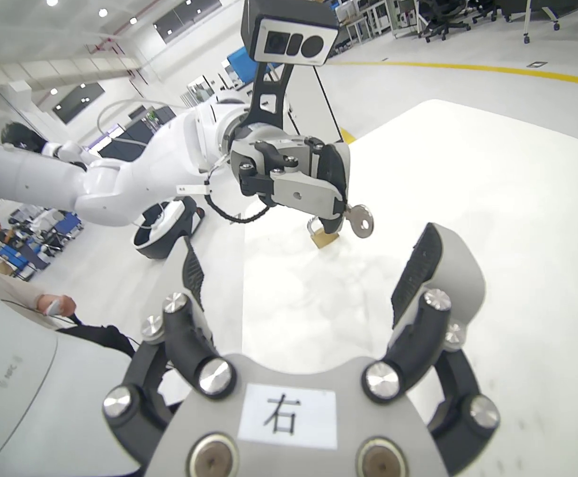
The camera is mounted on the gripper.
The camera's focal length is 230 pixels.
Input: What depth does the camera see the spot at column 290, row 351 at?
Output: 12.3 inches
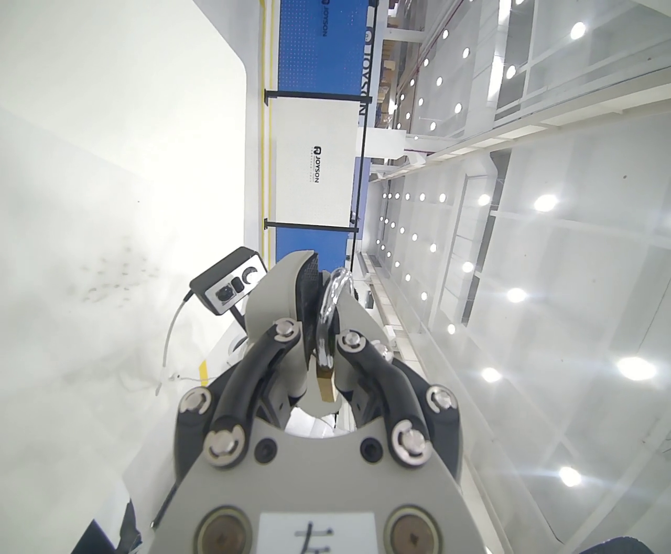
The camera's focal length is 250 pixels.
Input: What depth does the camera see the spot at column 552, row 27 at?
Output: 164.7 inches
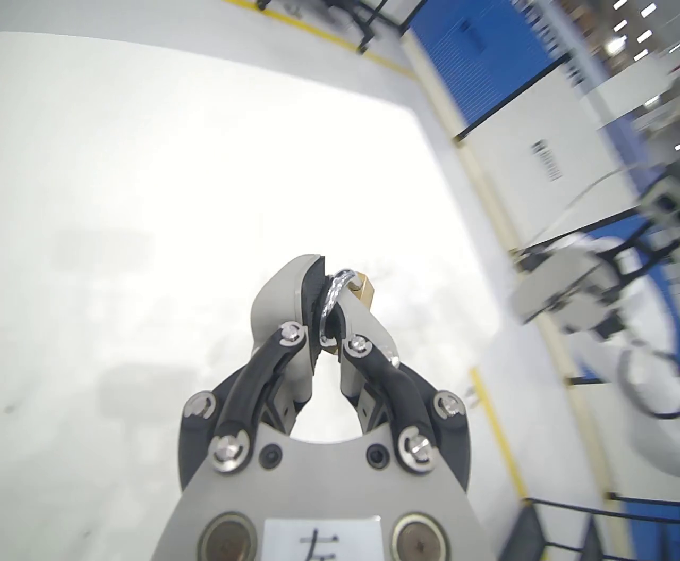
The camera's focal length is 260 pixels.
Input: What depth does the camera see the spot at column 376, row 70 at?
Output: 86.4 inches
